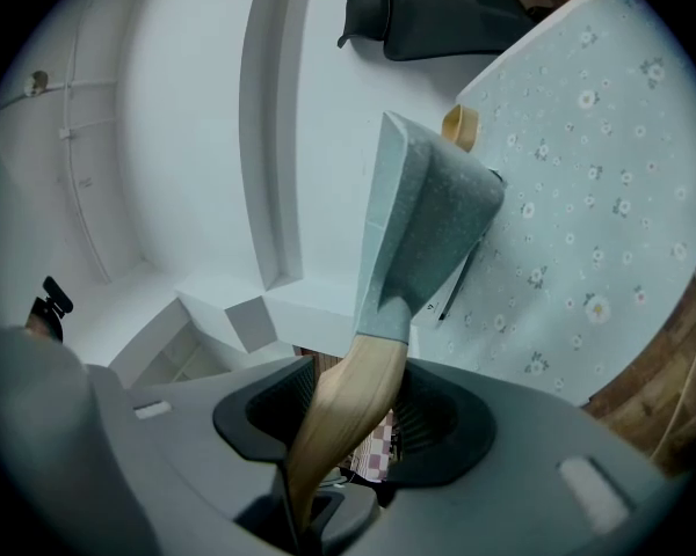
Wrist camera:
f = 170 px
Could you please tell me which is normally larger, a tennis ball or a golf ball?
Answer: A tennis ball is normally larger than a golf ball.
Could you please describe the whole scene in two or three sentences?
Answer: A wide, round-edged view shows a grey and black gripper around a wooden handle with a blue-grey, speckled head, which looks like a kitchen spatula or scraper. Beside it is a pale blue surface with a white flower pattern, with a tan ring that looks like a roll of tape near its edge. Plain white walls, something black that may be a chair, and some brown wood-like flooring are also in view.
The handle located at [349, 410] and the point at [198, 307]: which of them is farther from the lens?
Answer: point at [198, 307]
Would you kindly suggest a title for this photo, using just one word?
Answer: Grasp
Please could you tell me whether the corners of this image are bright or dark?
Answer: The corners are dark, as the wide-angle lens leaves a black border around the round view.
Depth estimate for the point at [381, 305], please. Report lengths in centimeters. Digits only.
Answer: 8.0
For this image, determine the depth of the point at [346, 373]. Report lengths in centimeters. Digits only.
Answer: 6.9
